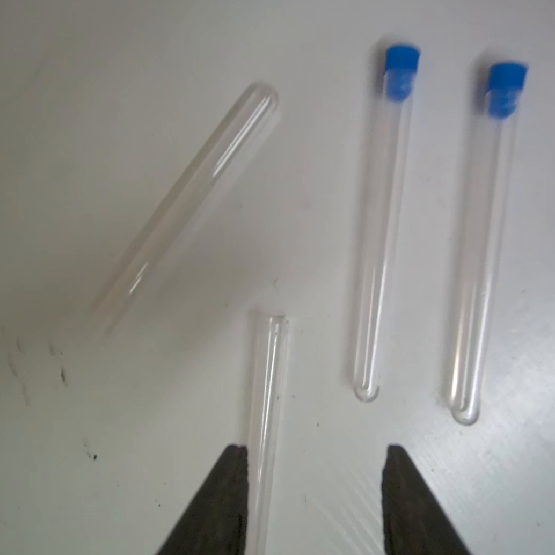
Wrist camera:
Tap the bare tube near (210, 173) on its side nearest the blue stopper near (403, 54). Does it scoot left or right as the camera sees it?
Left.
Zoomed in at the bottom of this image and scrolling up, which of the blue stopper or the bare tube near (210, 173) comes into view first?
The bare tube.
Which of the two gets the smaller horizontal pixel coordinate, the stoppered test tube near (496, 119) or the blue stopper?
The blue stopper.
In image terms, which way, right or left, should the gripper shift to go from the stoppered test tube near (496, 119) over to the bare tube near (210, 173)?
Left.
